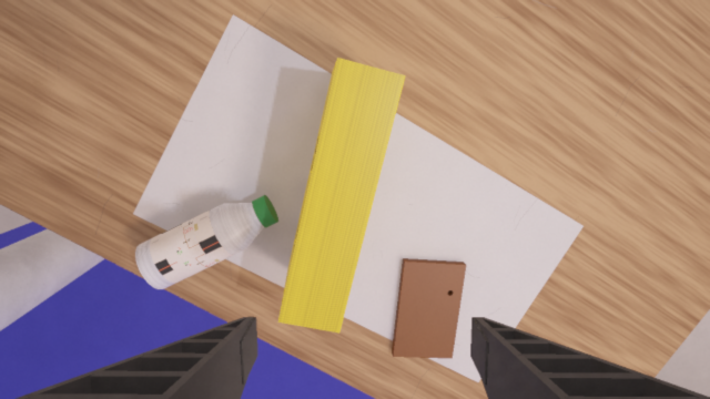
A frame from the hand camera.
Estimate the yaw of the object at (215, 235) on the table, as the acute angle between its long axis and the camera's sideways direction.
25 deg
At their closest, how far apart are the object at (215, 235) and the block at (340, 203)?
1.9 cm
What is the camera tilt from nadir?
13 deg
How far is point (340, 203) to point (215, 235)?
13.8 cm
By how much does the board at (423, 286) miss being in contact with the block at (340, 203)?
6.9 cm
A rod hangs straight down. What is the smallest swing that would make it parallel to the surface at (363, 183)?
90 deg
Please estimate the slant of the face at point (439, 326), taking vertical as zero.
90 deg
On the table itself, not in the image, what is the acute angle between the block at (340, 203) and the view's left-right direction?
76 deg
